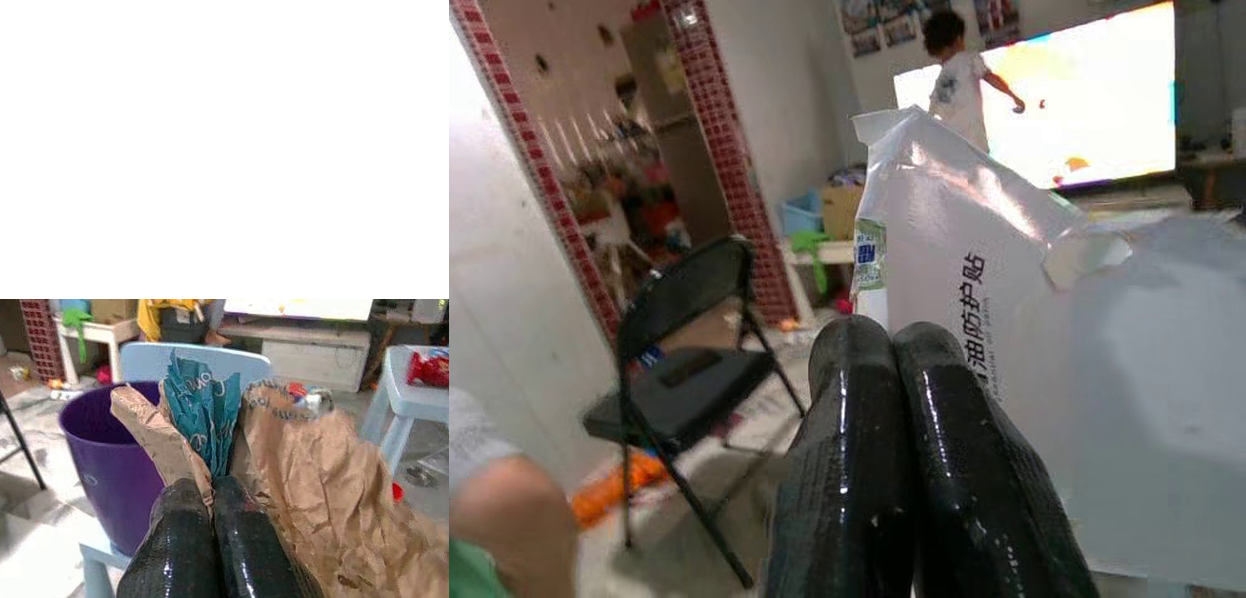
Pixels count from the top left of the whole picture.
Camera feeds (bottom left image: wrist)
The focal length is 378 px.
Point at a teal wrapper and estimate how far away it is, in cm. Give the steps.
Position in the image: (200, 411)
Endpoints: (169, 411), (235, 423)
Apparent size = √((235 − 169)² + (423 − 411)²) = 67 px
Actual size ≈ 2.0 cm
Depth = focal length × actual size / apparent size = 378 × 2.0 / 67 = 11.3 cm
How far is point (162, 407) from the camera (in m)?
0.117
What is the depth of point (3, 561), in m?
1.179
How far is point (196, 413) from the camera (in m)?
0.114
